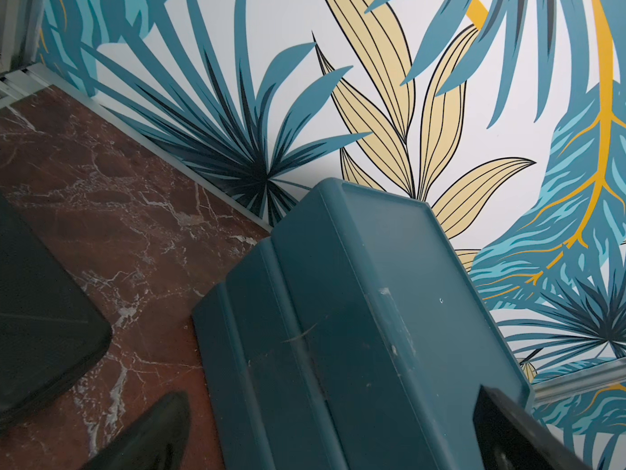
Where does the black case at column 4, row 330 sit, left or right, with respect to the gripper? left
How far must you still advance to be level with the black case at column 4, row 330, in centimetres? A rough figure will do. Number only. 7
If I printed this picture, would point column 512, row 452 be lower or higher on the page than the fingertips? lower
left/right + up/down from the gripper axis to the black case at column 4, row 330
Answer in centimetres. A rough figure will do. left by 20 and down by 4
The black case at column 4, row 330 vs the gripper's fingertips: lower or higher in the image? higher
